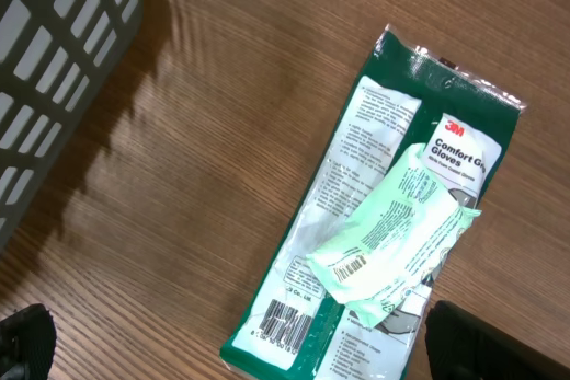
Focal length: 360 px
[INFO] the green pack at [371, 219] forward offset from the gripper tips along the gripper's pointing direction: 147 millimeters.
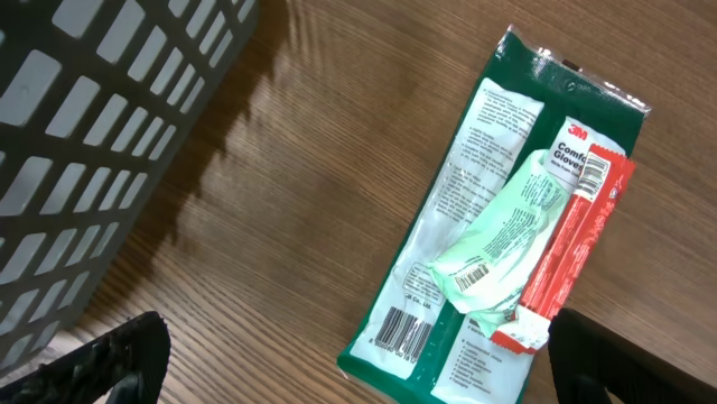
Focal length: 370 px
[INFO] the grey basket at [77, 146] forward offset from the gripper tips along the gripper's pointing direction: 96 millimeters.
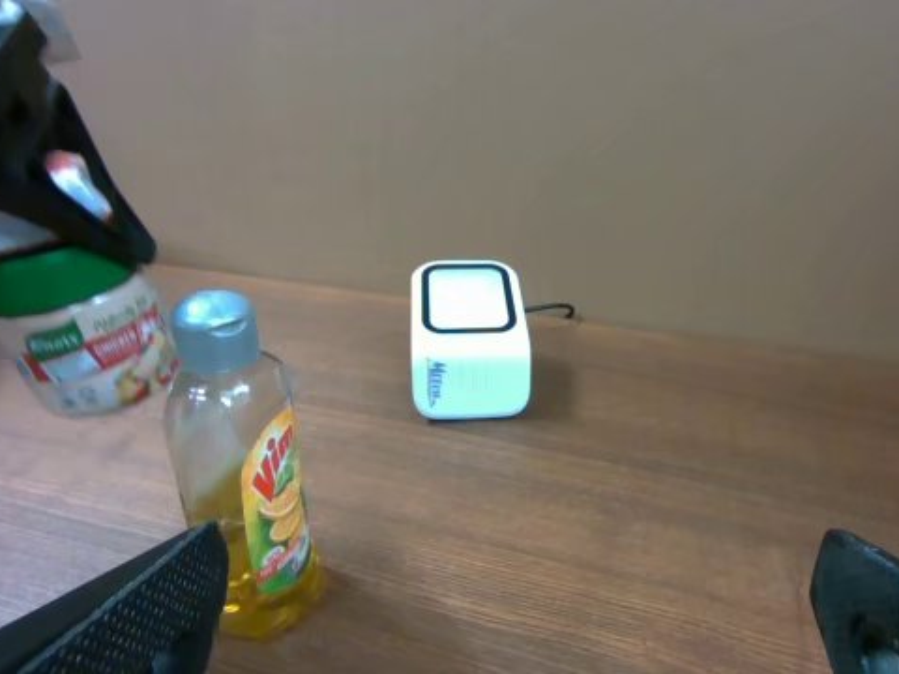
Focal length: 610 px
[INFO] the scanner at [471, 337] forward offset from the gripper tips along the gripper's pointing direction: 339 millimeters.
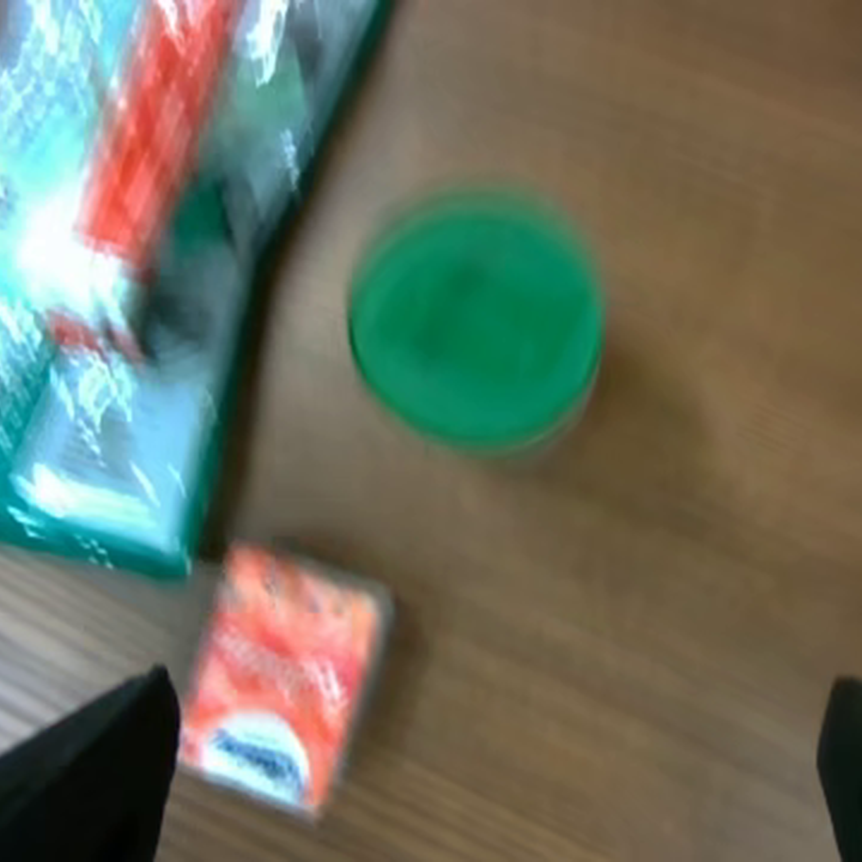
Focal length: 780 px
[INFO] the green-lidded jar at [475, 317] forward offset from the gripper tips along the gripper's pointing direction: 116 millimeters.
